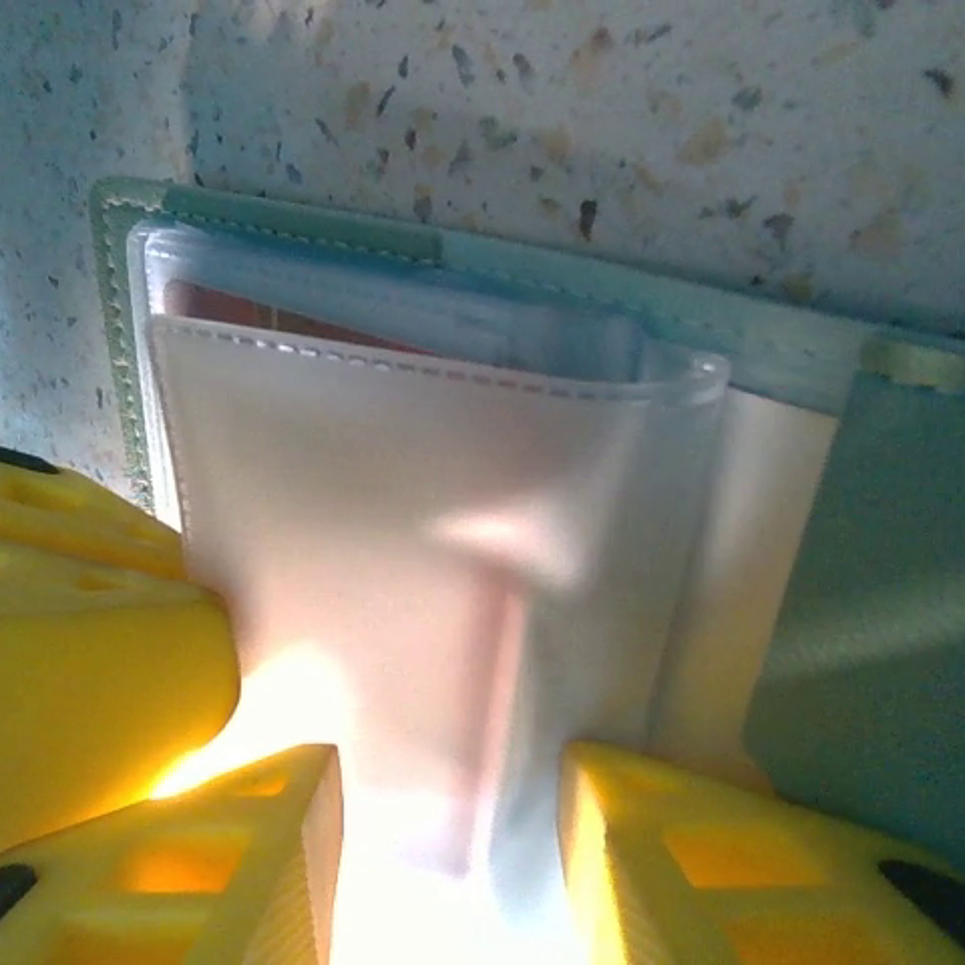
### Swinging the camera left or right: which one points it more at the holder at (x=877, y=543)?
right

### If an object at the centre and the holder at (x=877, y=543) were listed from left to right, would the holder at (x=877, y=543) be listed after or before the centre object?
after

